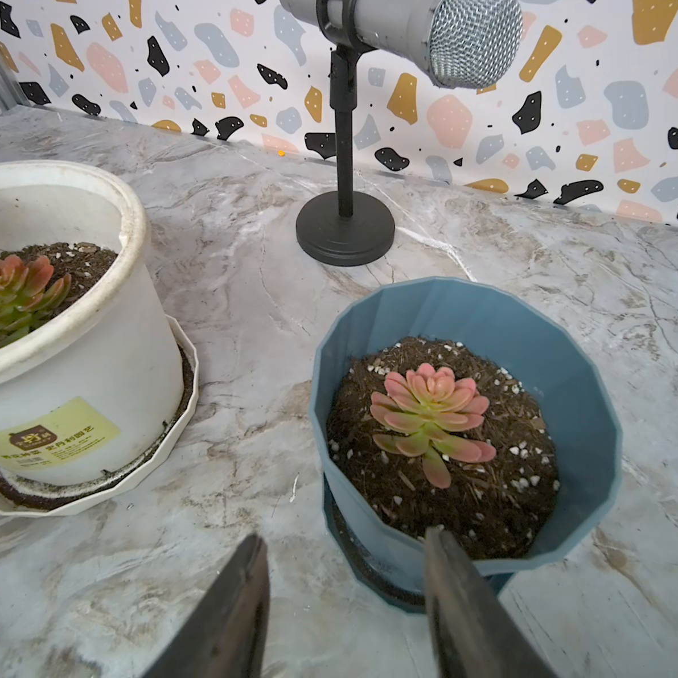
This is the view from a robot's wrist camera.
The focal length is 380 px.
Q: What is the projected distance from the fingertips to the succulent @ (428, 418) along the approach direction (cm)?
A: 9.6 cm.
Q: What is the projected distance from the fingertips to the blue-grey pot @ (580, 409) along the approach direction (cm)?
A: 9.2 cm.
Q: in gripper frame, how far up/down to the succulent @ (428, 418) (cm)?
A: Down: 3.7 cm.
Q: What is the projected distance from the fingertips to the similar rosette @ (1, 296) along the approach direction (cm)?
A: 13.7 cm.
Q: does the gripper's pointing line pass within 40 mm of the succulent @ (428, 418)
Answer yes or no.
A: No.
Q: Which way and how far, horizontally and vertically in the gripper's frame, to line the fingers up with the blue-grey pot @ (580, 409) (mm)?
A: Right: 113 mm; down: 28 mm.
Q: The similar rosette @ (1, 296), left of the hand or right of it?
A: Left.
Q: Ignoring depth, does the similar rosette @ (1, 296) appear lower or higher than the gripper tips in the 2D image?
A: Higher.
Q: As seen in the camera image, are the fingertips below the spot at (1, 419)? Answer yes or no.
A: Yes.
